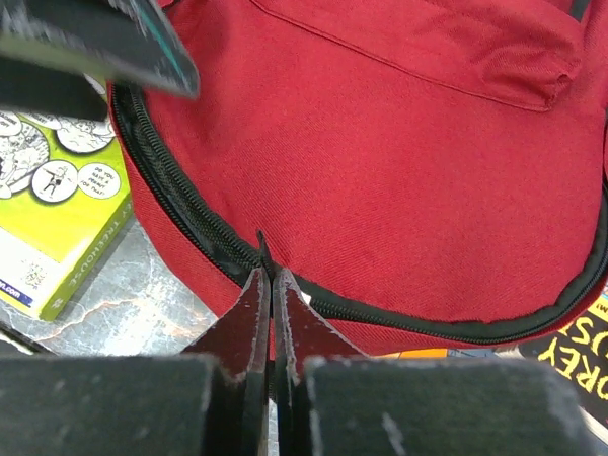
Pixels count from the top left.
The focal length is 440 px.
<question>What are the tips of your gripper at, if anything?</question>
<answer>They are at the black zipper of the red fabric bag.</answer>
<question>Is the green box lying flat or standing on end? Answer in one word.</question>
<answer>Flat</answer>
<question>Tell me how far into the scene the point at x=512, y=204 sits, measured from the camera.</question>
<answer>Depth: 9.9in.</answer>
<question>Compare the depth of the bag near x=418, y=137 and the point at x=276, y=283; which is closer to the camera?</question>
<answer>The point at x=276, y=283 is nearer the lens.</answer>
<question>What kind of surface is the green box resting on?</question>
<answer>The green box is on a grey, marble-patterned surface.</answer>
